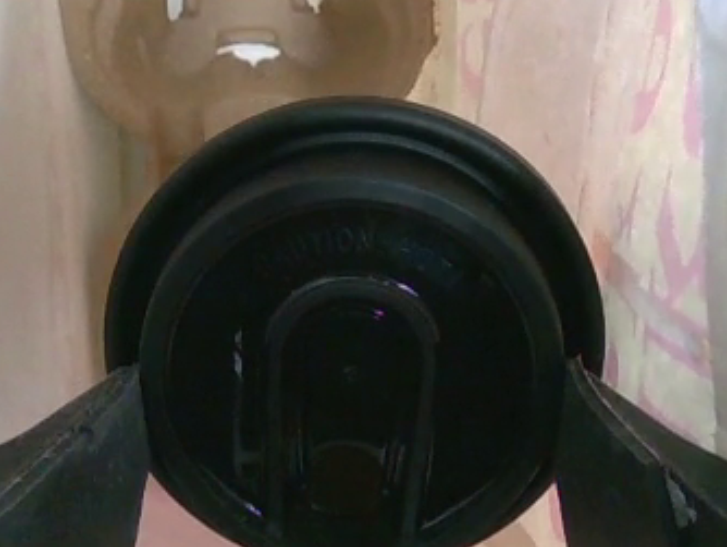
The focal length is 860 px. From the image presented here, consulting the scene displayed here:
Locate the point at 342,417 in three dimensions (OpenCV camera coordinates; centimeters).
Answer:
(-0.4, 2.4, 14.4)

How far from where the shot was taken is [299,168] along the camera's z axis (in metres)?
0.135

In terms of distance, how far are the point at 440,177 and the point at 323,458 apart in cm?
5.1

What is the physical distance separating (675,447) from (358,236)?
0.057m

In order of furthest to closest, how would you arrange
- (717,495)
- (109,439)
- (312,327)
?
(312,327) > (109,439) > (717,495)

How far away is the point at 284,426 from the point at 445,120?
0.057 metres

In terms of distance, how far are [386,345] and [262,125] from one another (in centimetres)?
4.1

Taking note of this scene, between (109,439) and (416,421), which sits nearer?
(109,439)

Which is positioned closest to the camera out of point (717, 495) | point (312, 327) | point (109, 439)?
point (717, 495)

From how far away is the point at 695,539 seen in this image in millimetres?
82

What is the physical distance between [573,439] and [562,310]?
0.027 meters

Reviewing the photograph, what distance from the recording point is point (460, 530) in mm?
146

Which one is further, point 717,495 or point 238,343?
point 238,343

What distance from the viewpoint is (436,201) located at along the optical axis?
132 millimetres

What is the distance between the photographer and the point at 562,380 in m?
0.141

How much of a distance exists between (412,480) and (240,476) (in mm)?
29

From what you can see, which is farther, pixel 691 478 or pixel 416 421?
pixel 416 421

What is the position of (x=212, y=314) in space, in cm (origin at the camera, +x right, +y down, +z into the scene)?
(-2.5, 0.7, 13.9)

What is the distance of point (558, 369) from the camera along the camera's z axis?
14.0cm

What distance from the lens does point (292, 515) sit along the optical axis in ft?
0.478

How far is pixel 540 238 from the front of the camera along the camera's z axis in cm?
14.4

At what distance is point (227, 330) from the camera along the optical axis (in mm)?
140

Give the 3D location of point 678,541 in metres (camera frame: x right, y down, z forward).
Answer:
(0.032, 0.027, 0.086)
